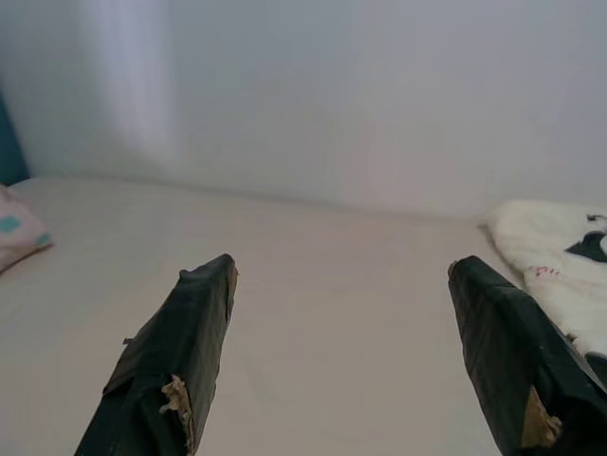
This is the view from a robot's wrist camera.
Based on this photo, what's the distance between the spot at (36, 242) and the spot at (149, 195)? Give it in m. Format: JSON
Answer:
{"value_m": 0.286}
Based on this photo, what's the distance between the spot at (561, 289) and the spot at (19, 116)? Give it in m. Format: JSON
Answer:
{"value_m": 1.294}
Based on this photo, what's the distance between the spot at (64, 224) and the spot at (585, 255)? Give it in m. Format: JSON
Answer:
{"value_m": 1.059}
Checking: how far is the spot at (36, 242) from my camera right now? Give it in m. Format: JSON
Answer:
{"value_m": 0.745}
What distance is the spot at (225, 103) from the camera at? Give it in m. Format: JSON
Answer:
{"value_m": 0.904}
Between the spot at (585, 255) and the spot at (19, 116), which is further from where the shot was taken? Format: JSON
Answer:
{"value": "spot at (19, 116)"}
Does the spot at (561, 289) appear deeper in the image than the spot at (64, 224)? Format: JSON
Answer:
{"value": false}
